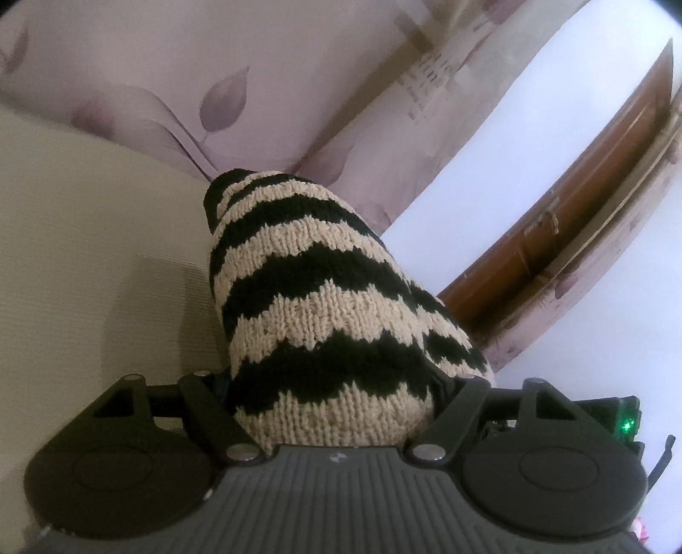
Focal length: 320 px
> Estimate the distance from the camera to pixel [200, 275].
A. 0.077 metres B. 0.245 metres C. 0.043 metres D. 0.138 metres
B
> From the camera's point of view, is pixel [191, 206] or pixel [523, 203] farther away?
A. pixel [523, 203] B. pixel [191, 206]
A
> pixel [254, 340] or pixel [576, 123] nearer to camera
A. pixel [254, 340] B. pixel [576, 123]
A
> distance from pixel [200, 275] to pixel [159, 372]?
A. 0.102 metres B. 0.029 metres C. 0.055 metres
A
> Which has the larger depth value, pixel [159, 372] or pixel [174, 254]?
A. pixel [174, 254] B. pixel [159, 372]
A
